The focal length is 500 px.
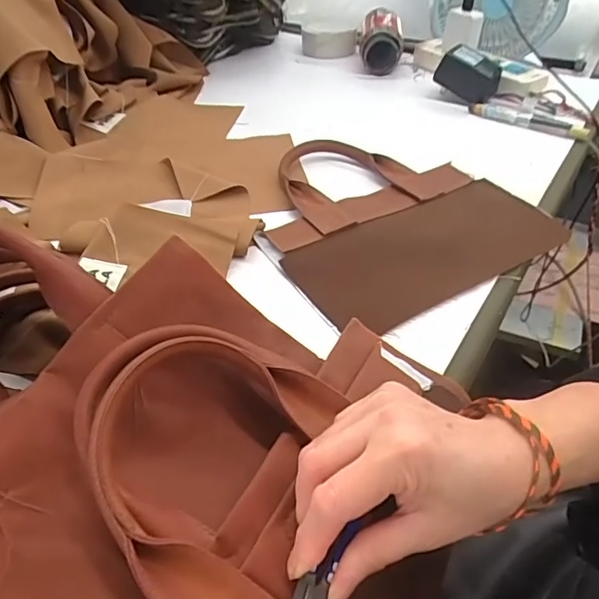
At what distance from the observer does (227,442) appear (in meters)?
0.304

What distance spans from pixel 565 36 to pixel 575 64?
0.252 feet

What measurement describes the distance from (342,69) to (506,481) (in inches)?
25.85

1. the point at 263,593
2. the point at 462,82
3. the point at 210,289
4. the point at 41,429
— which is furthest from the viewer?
the point at 462,82

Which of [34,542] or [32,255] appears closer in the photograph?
[34,542]

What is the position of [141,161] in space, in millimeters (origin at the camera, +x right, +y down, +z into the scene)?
(-185, -162, 569)

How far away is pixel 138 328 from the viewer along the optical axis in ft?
1.019

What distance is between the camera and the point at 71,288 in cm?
29.8

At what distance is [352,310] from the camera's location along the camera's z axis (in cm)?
39.2

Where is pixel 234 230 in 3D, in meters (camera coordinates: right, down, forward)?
(-0.059, -0.063, 0.447)

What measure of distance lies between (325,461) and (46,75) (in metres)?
0.563

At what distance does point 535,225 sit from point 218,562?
384 millimetres

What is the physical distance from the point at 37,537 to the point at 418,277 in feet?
1.033

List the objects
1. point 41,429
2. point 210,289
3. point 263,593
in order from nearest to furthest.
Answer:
point 263,593 → point 41,429 → point 210,289

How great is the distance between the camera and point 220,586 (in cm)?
23.9

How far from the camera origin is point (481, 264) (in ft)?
1.398

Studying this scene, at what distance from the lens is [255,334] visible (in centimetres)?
34.0

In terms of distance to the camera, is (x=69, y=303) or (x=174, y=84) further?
(x=174, y=84)

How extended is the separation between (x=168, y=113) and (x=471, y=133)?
1.444 ft

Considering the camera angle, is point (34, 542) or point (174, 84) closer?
point (34, 542)

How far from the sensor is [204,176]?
0.530 metres

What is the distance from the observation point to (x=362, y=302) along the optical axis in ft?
1.311

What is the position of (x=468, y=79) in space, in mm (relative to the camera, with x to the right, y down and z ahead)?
(213, -278, 631)
